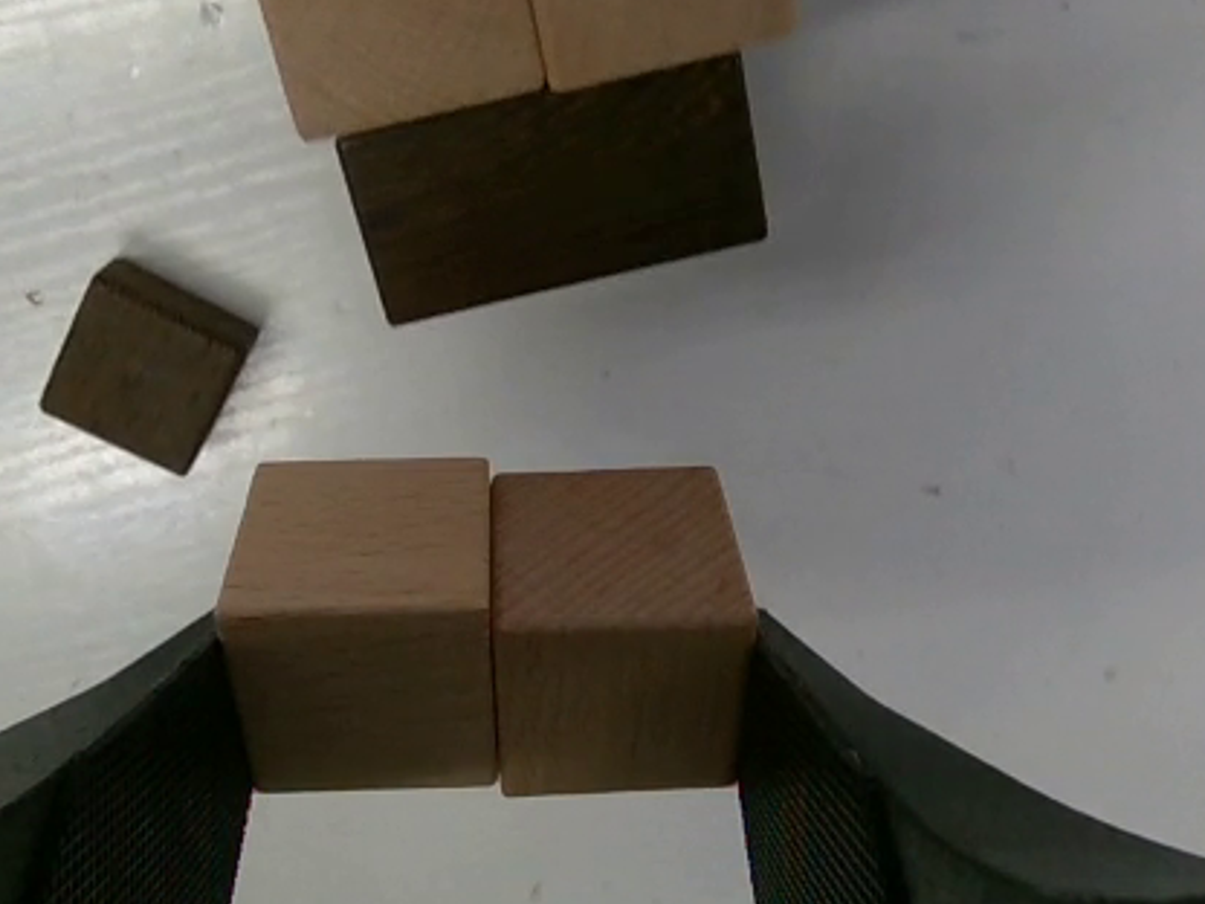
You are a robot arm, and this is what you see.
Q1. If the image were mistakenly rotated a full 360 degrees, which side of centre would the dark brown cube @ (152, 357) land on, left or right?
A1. left

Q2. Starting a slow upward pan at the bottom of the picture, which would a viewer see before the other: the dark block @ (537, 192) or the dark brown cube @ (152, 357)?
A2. the dark brown cube

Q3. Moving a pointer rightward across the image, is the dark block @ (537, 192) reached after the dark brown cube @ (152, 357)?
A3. yes

